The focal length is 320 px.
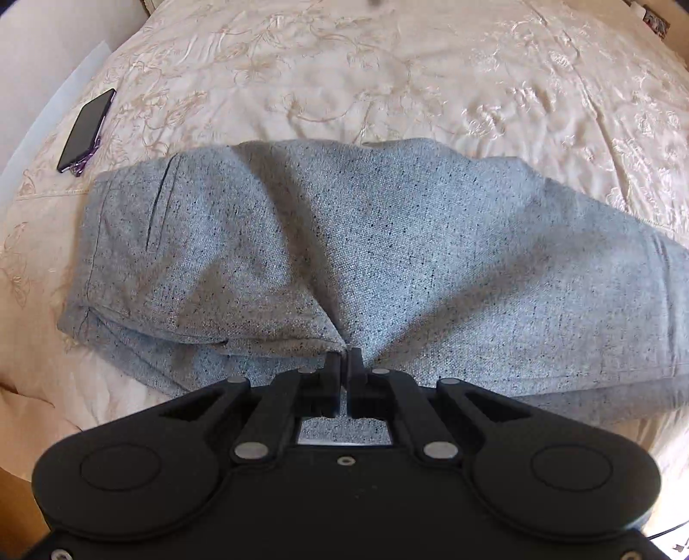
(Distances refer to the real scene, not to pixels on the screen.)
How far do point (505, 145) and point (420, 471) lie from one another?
324mm

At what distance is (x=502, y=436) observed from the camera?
0.06m

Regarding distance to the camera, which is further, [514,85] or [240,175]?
[514,85]

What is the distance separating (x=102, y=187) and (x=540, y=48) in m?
0.64

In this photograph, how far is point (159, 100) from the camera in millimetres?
313

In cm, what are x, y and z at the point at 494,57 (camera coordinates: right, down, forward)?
(20.2, -30.9, 33.2)

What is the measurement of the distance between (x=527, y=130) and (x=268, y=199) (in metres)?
0.29

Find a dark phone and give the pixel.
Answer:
[86, 129]

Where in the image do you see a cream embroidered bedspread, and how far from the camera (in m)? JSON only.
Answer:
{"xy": [387, 77], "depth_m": 0.312}

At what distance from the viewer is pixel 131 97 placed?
0.33 metres

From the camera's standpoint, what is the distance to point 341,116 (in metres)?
0.29

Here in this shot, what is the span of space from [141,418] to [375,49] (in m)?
0.43

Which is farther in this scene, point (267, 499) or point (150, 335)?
point (150, 335)

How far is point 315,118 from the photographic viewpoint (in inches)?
11.37

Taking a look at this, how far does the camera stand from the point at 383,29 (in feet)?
1.15

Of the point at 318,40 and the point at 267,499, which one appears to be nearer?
the point at 267,499

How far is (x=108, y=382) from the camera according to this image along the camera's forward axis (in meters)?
0.21

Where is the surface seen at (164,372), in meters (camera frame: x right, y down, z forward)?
(-0.128, 0.064, 0.192)

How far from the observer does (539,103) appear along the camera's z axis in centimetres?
30.6
